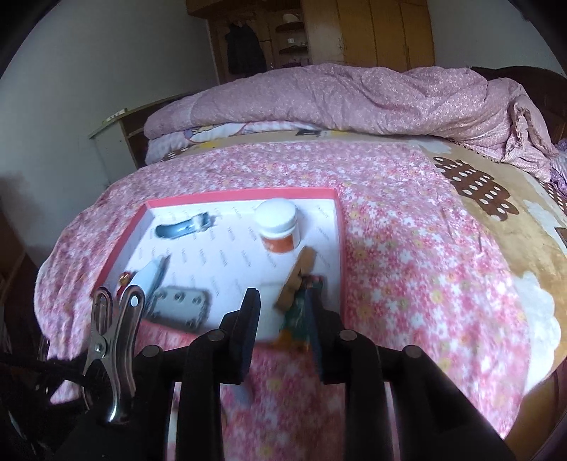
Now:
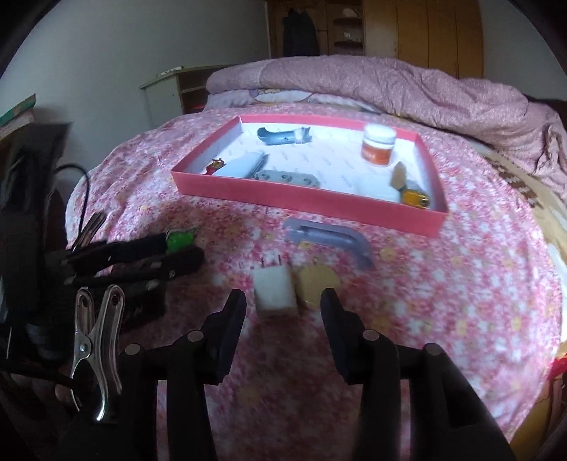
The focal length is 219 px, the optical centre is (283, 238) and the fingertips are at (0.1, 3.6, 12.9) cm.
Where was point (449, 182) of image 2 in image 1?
[377, 252]
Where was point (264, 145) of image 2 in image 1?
[168, 239]
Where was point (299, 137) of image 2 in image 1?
[198, 226]
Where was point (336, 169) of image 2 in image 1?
[231, 270]
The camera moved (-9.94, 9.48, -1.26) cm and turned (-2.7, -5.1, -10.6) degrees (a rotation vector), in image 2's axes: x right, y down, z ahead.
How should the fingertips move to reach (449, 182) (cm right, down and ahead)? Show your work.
Match in image 1: (377, 252)
Lens distortion: too large to triangulate
Depth ≈ 21.1 cm
Right of the camera ≈ 20.9 cm
Down from the camera ≈ -7.1 cm
From the fingertips = (right, down, depth) - fingertips = (20.9, -7.1, 21.1) - (0.1, 3.6, 12.9) = (20.8, -10.7, 8.2) cm
Would the fingertips close on that exact spot? no
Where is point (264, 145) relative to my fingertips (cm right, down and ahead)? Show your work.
Match in image 1: (168, 239)
Lens distortion: too large to triangulate
Depth ≈ 29.2 cm
Right of the camera ≈ -2.8 cm
Down from the camera ≈ -13.3 cm
From the fingertips = (right, down, depth) - fingertips = (-2.8, -13.3, 29.2) - (0.1, 3.6, 12.9) = (-2.9, -16.9, 16.3) cm
Would the fingertips close on that exact spot? no
